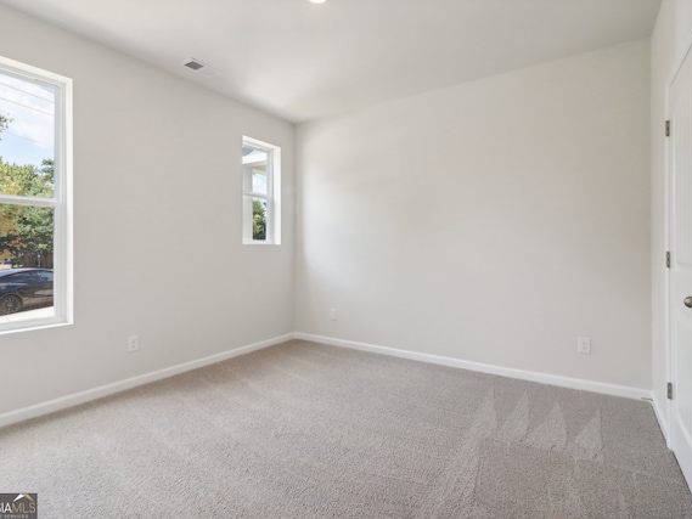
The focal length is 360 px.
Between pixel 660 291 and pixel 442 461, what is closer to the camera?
pixel 442 461

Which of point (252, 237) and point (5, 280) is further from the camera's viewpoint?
point (252, 237)

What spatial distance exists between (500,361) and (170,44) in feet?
12.3

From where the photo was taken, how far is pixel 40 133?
2564 mm

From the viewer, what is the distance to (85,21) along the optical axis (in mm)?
2491

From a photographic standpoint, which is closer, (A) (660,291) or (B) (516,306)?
(A) (660,291)

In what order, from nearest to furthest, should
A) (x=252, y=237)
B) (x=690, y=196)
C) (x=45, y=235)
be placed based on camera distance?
(x=690, y=196), (x=45, y=235), (x=252, y=237)

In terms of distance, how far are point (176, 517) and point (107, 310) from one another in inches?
72.7

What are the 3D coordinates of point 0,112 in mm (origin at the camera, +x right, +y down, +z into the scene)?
(-2240, -955, 2389)

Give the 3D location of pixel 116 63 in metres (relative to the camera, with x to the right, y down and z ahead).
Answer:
(-1.79, -1.52, 2.86)

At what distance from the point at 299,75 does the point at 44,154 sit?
2.05 meters

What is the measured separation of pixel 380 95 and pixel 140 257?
2689 mm

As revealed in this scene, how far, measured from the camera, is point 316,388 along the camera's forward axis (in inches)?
118

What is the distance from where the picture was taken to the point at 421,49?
2806 mm

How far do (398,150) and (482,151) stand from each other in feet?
2.82

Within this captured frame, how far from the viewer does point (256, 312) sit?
410cm

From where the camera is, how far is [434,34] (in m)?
2.61

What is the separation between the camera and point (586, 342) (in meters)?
2.89

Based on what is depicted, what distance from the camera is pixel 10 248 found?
2454mm

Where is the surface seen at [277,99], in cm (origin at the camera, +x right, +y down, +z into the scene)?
(-70, -165, 377)

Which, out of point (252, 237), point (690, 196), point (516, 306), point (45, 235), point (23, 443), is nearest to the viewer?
point (690, 196)

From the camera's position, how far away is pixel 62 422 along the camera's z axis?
238 centimetres

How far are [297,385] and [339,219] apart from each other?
1953 millimetres
